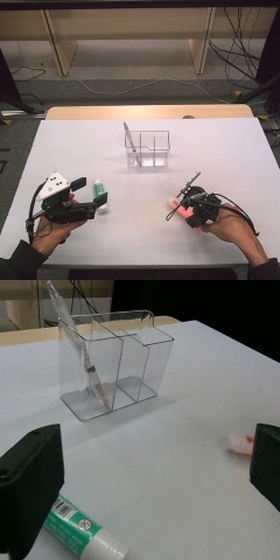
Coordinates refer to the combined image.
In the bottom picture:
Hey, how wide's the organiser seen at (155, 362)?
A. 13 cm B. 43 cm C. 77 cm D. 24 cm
A. 13 cm
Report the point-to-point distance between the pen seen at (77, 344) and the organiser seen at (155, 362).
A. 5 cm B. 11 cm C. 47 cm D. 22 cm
B. 11 cm
